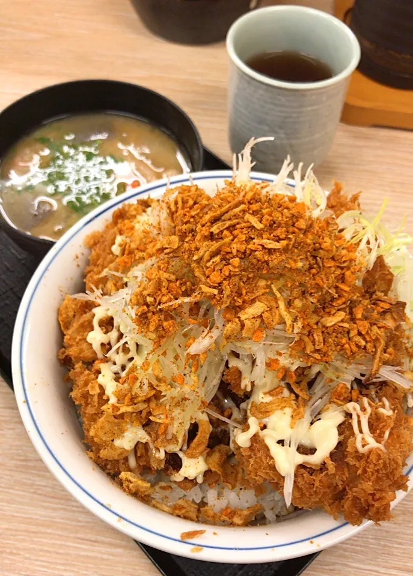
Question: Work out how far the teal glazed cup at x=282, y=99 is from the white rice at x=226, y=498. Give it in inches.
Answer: 7.7 in.

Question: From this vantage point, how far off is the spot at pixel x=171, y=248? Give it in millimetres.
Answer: 289 mm.

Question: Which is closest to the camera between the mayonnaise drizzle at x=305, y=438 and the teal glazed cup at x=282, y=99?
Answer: The mayonnaise drizzle.

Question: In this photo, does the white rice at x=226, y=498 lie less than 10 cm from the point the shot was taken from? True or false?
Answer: False.

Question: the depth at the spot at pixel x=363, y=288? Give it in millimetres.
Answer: 292 mm.

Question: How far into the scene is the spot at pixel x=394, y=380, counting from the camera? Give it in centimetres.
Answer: 28.4 cm.

